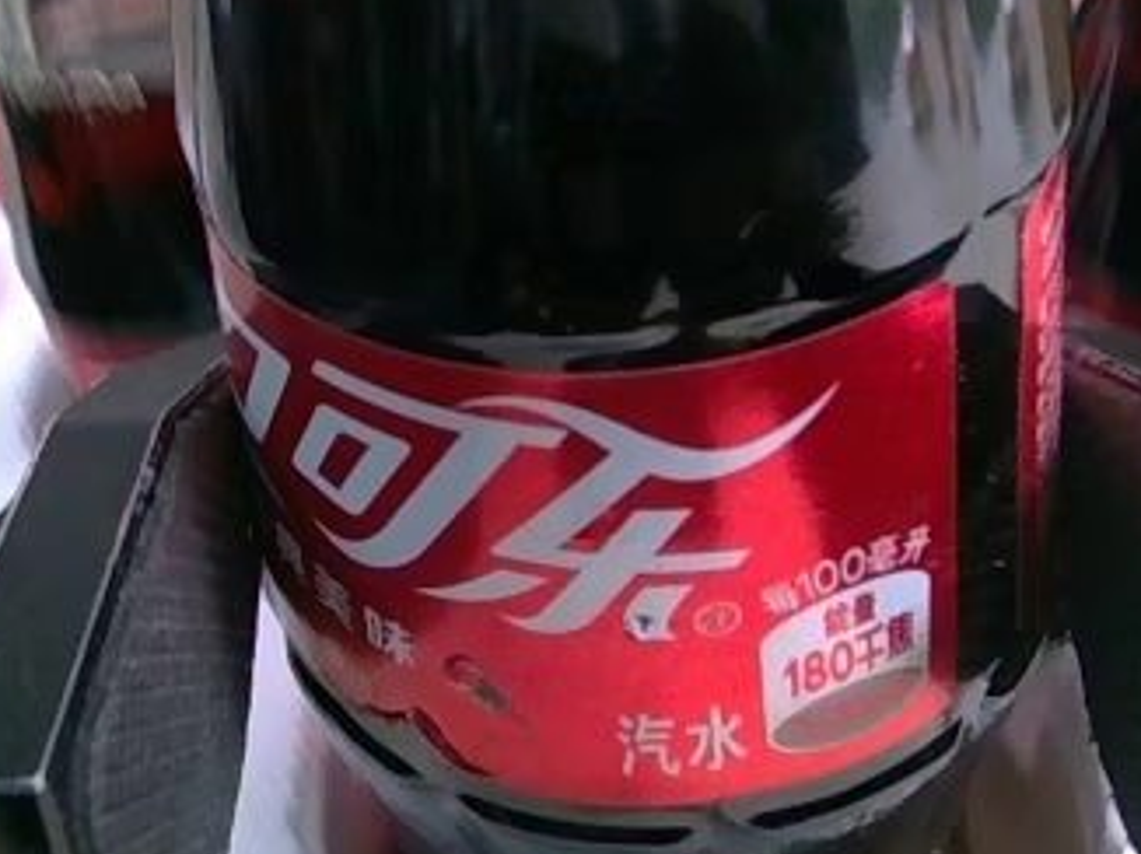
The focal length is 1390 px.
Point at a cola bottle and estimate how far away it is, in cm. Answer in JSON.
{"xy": [519, 295], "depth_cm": 6.4}
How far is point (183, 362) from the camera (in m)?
0.09
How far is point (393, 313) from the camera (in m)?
0.07
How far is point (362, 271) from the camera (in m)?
0.07
